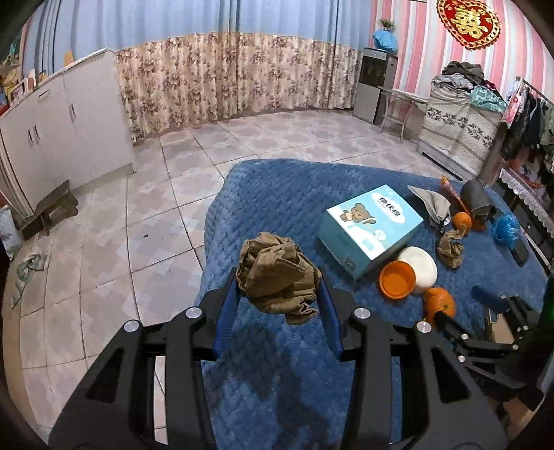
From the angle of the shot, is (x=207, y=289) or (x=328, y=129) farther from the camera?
(x=328, y=129)

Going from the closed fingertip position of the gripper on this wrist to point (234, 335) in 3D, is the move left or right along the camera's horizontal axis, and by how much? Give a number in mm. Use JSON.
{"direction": "left", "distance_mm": 36}

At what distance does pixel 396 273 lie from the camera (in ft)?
0.637

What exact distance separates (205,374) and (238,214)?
186mm

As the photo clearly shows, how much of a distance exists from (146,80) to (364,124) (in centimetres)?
242.7

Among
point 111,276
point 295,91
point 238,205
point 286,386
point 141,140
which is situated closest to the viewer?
point 286,386

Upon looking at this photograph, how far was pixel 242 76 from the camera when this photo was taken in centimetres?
179.2

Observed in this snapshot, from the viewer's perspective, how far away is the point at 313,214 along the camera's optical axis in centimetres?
27.1

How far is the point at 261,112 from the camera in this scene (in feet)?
7.276

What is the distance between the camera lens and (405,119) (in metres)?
2.053

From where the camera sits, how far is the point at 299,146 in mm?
1615

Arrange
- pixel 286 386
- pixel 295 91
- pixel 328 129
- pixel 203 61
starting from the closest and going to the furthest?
pixel 286 386, pixel 203 61, pixel 328 129, pixel 295 91

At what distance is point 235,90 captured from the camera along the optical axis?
1853mm

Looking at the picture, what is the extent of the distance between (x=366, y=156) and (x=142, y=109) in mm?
2016

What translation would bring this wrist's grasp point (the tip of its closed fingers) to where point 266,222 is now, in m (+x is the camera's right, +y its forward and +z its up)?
(-0.012, 0.127, 0.033)

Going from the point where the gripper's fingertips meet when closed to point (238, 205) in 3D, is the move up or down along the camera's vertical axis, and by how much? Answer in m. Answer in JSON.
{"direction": "up", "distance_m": 0.055}

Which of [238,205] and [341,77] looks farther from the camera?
[341,77]

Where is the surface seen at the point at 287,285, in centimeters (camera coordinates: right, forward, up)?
(0.5, 10.0, -3.1)

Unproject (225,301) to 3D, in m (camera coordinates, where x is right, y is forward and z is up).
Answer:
(-0.022, 0.085, -0.034)

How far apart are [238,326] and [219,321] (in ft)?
0.361

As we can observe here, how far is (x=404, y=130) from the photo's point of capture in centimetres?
213.6

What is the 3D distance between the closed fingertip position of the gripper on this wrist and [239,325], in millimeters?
74

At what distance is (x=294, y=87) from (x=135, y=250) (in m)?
2.329

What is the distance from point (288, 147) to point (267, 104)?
0.977m

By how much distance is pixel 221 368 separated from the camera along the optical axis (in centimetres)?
13.7

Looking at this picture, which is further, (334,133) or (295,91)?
(295,91)

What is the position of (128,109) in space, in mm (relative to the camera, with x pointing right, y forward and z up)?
(-1316, 1368, 986)
